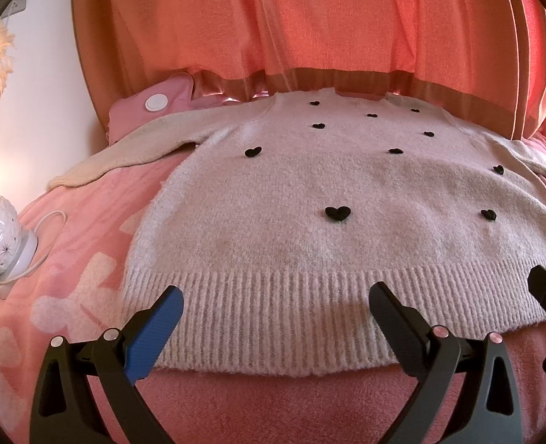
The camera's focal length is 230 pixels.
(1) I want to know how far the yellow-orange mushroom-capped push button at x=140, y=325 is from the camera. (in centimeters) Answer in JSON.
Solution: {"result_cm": null}
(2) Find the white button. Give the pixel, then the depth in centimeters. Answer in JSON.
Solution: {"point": [156, 100], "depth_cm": 42.1}
